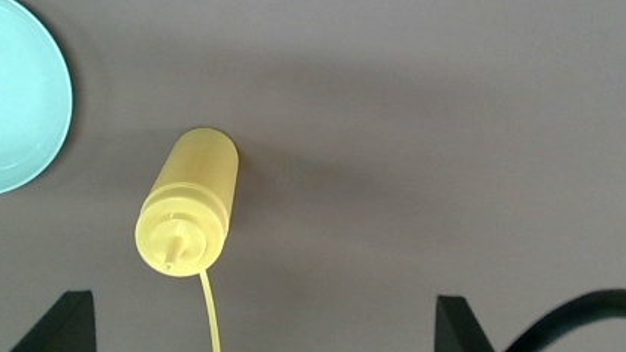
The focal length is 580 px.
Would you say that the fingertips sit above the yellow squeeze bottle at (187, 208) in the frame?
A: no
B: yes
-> A
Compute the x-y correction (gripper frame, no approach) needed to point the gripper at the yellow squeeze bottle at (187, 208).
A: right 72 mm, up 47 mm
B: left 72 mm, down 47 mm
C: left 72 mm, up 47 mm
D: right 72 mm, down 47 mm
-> B
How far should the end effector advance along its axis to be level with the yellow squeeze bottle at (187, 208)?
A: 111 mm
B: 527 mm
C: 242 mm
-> C
